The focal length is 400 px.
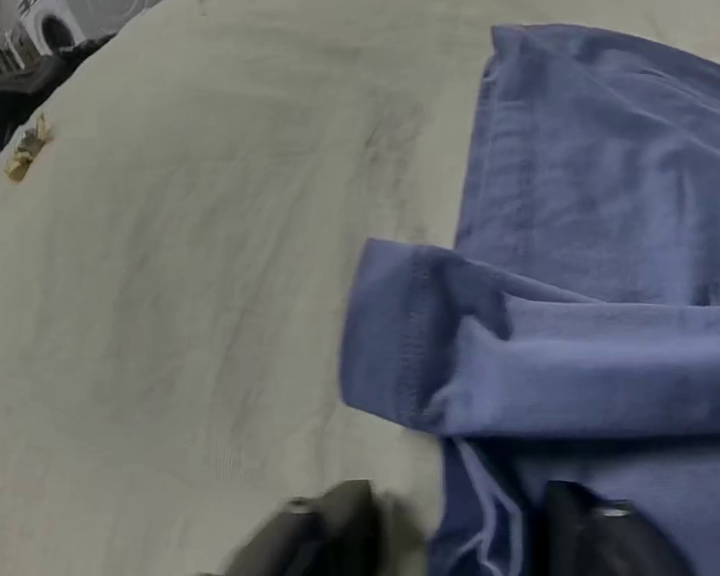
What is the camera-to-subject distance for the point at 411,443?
108 millimetres

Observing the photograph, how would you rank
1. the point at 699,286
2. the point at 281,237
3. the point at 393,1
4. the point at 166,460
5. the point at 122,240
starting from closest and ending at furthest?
the point at 699,286 < the point at 166,460 < the point at 281,237 < the point at 122,240 < the point at 393,1

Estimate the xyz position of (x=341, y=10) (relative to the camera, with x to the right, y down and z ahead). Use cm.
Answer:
(-3.0, -24.2, 30.3)

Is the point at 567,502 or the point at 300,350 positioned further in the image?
the point at 300,350

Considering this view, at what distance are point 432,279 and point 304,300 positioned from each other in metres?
0.062

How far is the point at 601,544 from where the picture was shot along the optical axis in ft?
0.187

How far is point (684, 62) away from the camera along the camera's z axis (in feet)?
0.514

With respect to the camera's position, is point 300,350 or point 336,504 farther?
point 300,350

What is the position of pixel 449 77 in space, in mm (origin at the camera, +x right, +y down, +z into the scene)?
(44, -118, 201)

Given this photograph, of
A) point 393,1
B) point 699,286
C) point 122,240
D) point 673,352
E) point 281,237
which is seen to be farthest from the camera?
point 393,1

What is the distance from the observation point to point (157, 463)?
0.423ft

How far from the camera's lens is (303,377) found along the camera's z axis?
129 millimetres

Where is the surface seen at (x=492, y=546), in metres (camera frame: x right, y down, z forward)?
(0.029, 0.062, 0.079)

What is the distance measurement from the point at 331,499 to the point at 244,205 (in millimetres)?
136

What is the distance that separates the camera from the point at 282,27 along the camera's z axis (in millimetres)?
314

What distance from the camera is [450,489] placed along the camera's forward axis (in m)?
0.093

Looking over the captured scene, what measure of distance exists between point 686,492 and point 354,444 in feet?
0.321

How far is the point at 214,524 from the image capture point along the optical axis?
112 mm

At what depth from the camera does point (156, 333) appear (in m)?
0.160

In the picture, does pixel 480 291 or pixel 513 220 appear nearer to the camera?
pixel 480 291

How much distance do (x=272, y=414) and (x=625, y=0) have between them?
15.83 inches

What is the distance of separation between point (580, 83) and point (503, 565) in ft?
0.685

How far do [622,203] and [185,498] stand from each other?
0.192 metres
